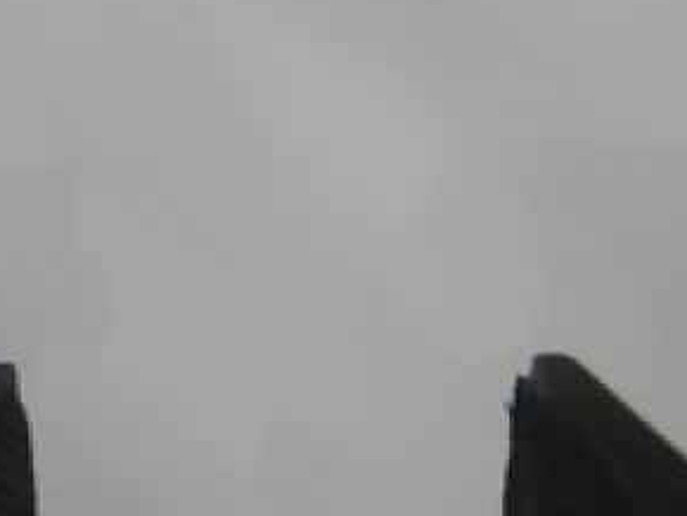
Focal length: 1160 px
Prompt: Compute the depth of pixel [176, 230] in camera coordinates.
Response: approx. 11.4 inches

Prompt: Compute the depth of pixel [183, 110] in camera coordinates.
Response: approx. 11.0 inches

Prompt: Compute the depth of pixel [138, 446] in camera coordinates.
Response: approx. 12.2 inches

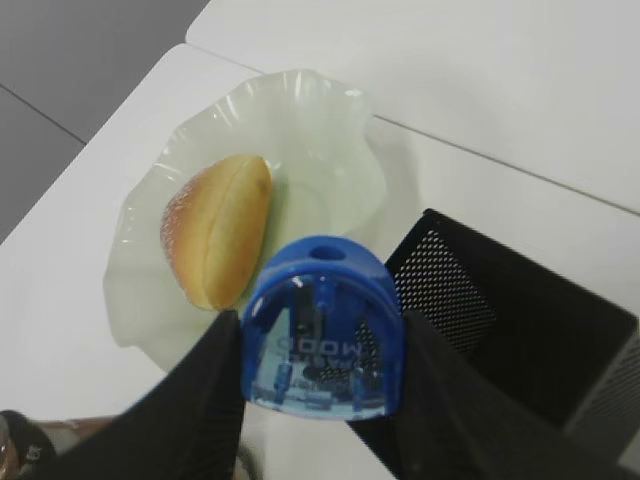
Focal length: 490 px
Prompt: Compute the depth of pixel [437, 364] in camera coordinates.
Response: approx. 3.5 inches

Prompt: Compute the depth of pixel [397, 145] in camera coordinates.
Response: approx. 13.5 inches

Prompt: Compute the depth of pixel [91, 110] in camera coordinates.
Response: approx. 39.0 inches

